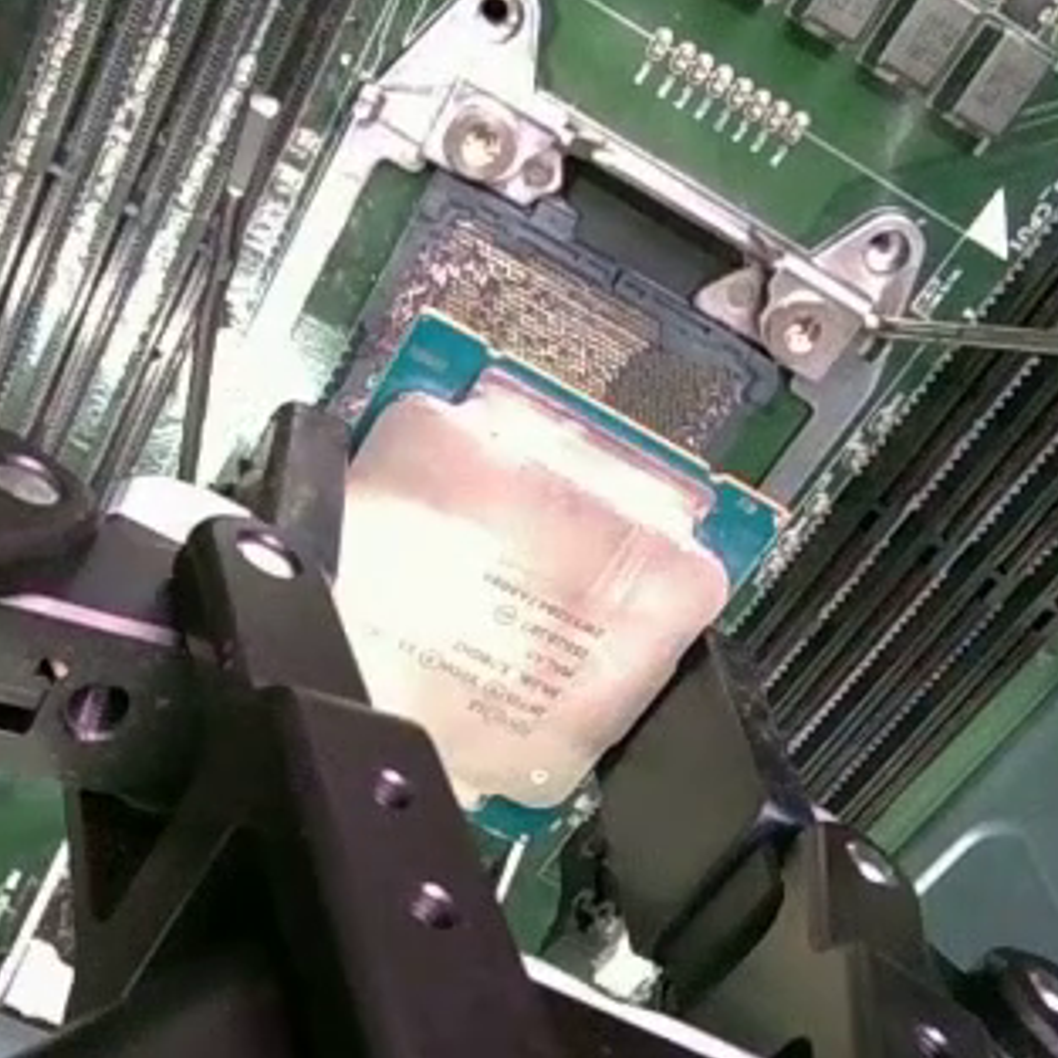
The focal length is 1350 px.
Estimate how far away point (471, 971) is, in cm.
7.4
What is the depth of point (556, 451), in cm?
13.7
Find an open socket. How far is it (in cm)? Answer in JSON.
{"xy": [596, 299], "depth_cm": 17.1}
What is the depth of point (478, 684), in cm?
14.9
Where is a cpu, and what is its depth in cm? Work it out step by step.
Location: (542, 610)
Opposite edges: (347, 481), (662, 685)
Apparent size = sqrt((662 - 347)^2 + (685 - 481)^2) = 375 px
Physical size: about 4.2 cm
Depth = focal length * physical size / apparent size = 1350 * 4.2 / 375 = 15.1 cm
